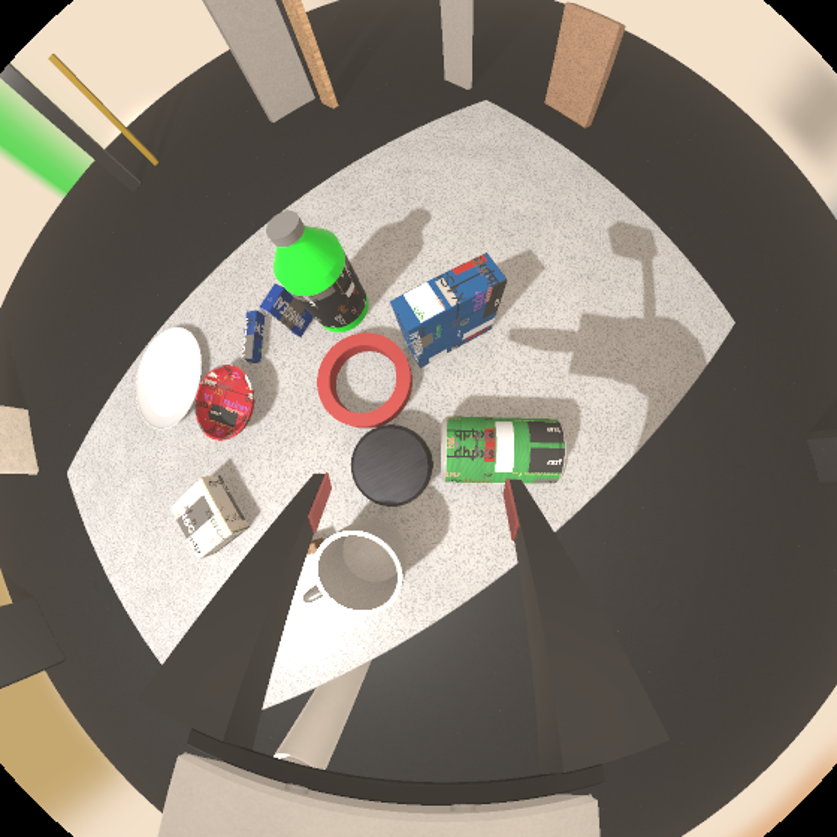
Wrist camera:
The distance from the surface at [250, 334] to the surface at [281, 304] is 9 cm.
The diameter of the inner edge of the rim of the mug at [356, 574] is 8 cm.
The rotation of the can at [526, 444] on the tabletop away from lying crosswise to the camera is 2°.
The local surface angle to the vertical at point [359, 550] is 90°.
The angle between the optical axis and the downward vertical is 8°.
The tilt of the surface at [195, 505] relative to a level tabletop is 0°.
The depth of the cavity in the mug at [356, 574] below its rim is 7 cm.
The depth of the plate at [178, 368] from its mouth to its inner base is 1 cm.
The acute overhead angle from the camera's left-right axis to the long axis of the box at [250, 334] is 88°.
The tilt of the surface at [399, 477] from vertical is 90°.
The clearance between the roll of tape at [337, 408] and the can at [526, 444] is 5 cm.
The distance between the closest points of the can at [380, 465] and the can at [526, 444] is 1 cm.
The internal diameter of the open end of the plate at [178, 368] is 15 cm.
